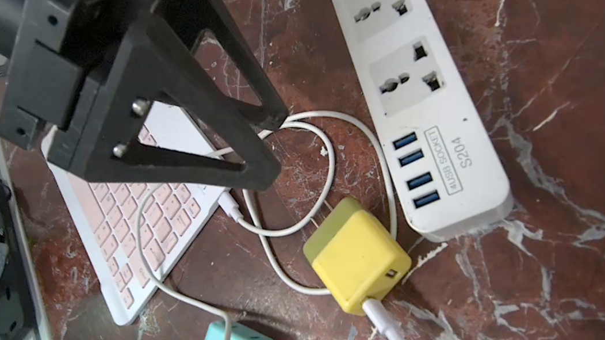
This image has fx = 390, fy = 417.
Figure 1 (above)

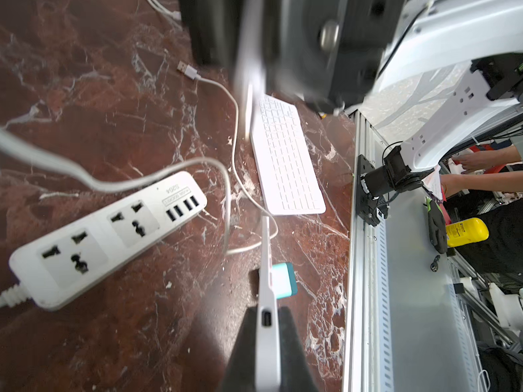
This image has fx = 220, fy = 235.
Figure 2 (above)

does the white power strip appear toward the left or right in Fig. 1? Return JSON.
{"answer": "right"}

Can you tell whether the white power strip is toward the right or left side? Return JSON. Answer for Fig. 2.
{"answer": "left"}

